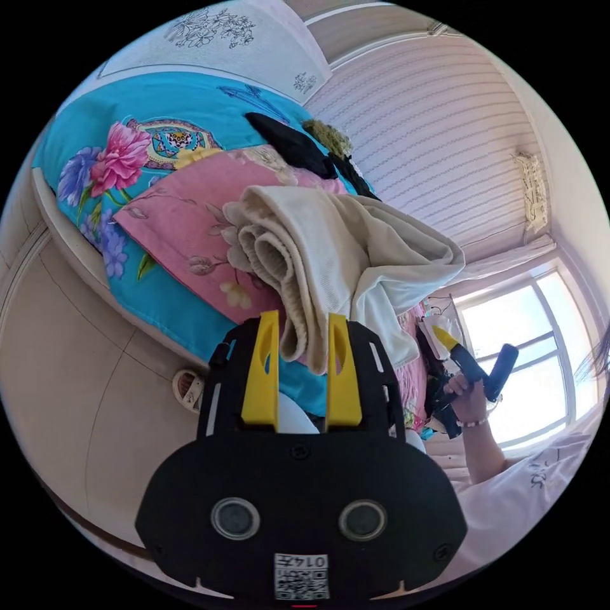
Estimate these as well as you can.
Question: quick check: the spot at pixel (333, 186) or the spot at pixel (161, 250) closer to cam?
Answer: The spot at pixel (161, 250)

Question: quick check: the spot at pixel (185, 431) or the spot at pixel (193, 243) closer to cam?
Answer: The spot at pixel (193, 243)

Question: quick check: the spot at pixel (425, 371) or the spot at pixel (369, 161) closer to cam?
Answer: The spot at pixel (425, 371)

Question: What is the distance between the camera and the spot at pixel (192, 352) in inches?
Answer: 8.6 inches

